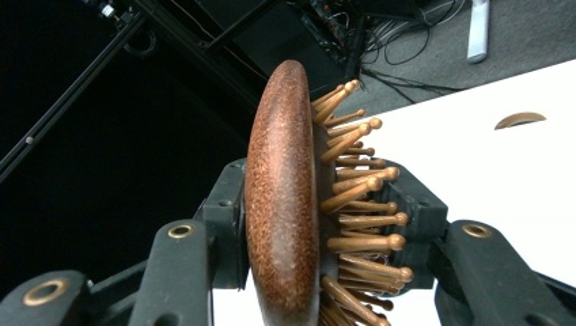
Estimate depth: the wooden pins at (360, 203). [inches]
3.4 in
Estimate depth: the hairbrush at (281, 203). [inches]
2.5 in
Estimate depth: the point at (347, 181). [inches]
3.3 in
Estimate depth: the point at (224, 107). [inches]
63.8 in
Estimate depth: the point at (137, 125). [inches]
50.6 in
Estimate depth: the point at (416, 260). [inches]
3.1 in
